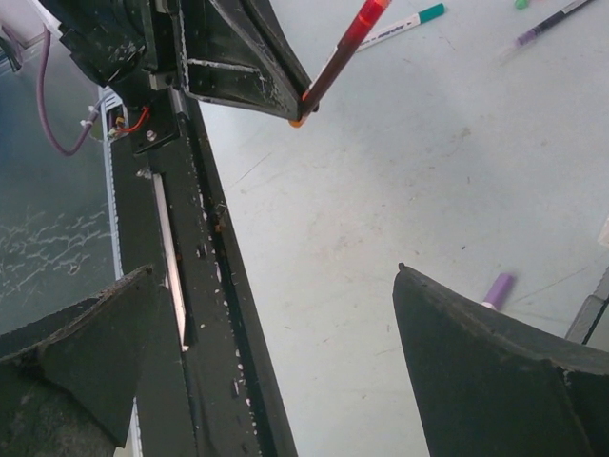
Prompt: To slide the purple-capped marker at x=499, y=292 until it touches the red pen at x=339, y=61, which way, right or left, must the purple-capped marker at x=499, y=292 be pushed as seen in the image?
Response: left

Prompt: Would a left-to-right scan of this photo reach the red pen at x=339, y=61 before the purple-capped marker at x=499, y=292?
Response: yes

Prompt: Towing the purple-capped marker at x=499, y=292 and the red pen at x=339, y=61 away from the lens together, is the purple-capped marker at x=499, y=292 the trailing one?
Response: no

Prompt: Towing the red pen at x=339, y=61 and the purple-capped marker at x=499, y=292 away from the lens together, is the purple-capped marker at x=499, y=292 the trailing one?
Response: no

